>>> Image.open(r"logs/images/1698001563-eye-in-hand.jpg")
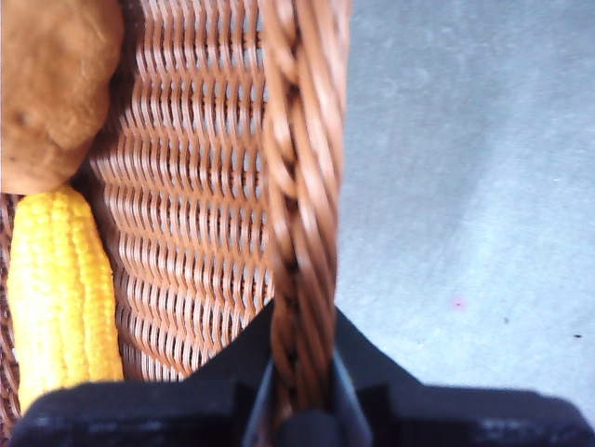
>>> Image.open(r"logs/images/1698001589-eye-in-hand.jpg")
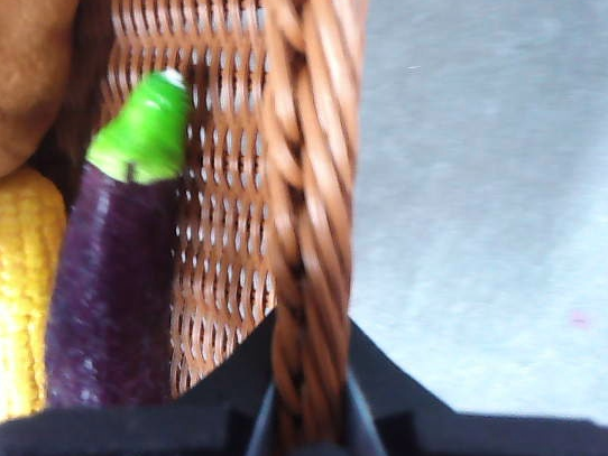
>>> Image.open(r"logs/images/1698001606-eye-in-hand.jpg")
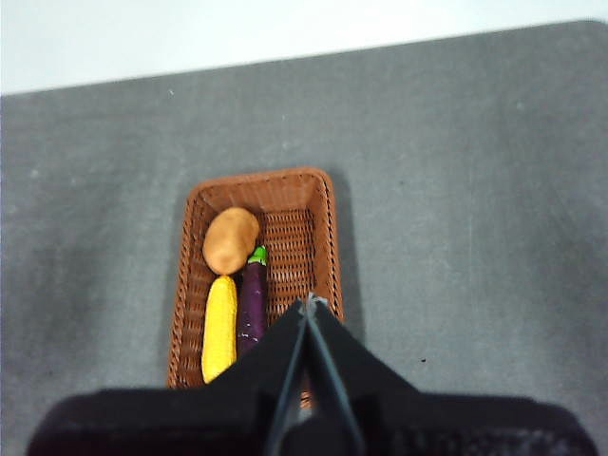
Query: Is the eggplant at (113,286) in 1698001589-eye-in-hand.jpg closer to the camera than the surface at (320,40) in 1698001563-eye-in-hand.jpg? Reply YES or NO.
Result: NO
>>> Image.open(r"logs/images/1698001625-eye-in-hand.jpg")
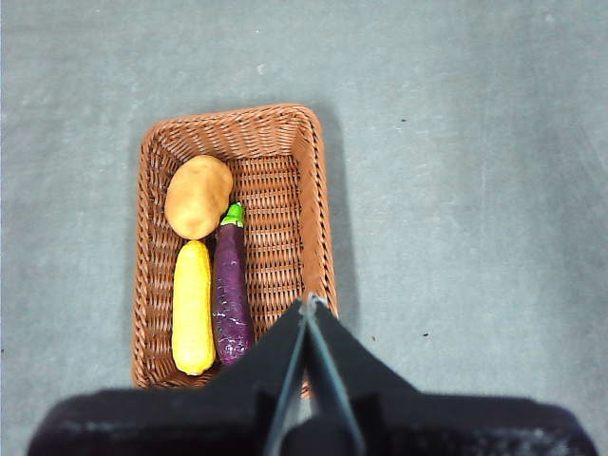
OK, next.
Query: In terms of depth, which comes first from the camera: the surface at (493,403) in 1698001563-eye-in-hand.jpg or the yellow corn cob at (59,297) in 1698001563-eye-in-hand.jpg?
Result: the surface at (493,403) in 1698001563-eye-in-hand.jpg
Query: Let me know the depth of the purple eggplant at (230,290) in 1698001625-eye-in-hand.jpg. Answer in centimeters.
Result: 42.1 centimetres
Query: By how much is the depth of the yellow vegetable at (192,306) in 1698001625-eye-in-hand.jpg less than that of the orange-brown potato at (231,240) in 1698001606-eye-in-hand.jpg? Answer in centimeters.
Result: 10.5 centimetres
